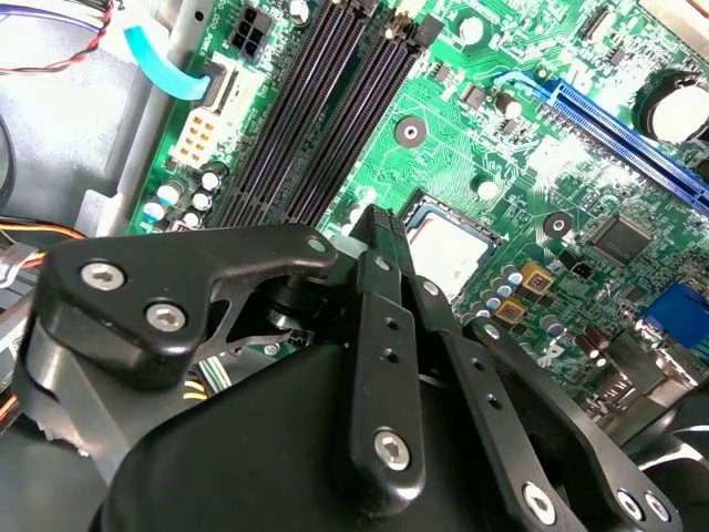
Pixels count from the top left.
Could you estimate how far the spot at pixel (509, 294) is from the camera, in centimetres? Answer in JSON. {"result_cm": 18.9}
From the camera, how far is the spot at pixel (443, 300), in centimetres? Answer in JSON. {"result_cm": 12.7}
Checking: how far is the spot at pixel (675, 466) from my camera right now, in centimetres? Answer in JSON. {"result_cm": 16.9}
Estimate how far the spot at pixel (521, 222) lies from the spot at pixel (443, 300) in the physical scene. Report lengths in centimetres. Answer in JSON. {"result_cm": 7.6}
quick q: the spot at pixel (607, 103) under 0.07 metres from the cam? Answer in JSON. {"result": false}
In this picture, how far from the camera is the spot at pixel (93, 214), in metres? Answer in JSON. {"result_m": 0.181}
